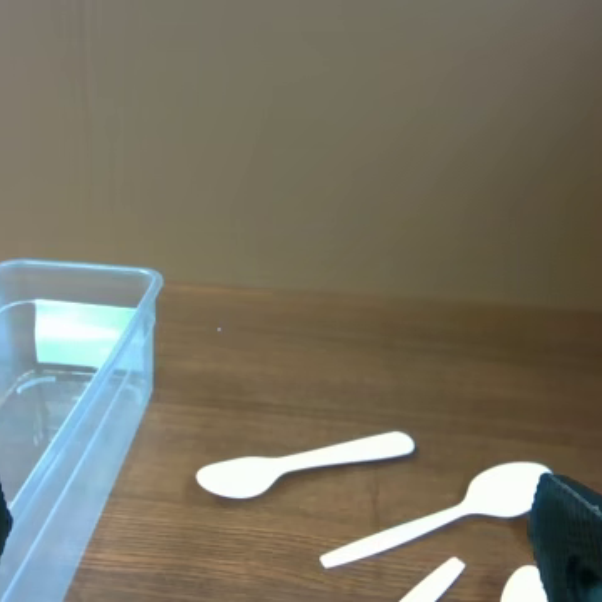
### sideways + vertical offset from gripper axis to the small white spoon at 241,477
Shift 1.8 cm to the left and 18.2 cm down.

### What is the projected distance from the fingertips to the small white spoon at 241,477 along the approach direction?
20.2 cm or so.

